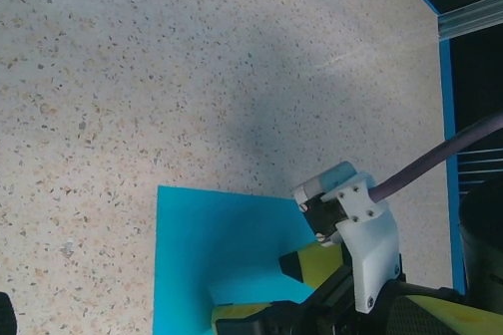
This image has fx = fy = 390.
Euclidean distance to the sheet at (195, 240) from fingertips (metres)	0.183
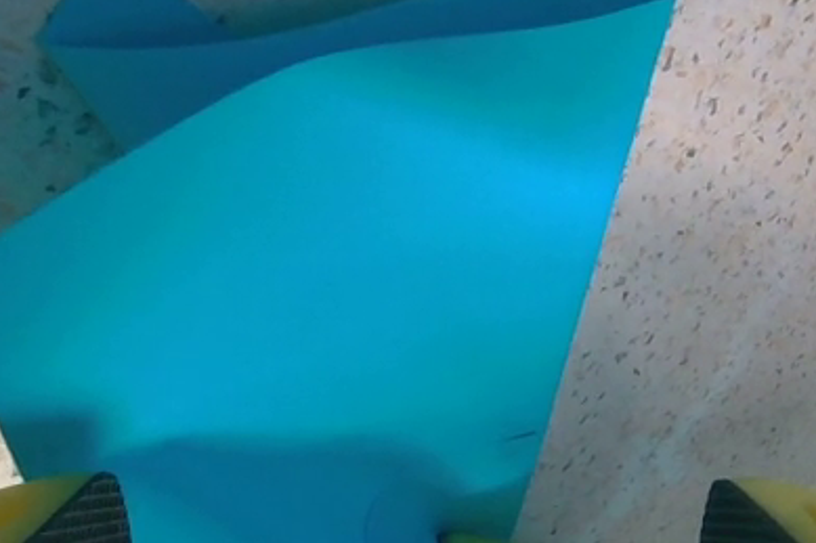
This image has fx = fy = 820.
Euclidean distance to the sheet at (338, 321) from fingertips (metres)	0.036
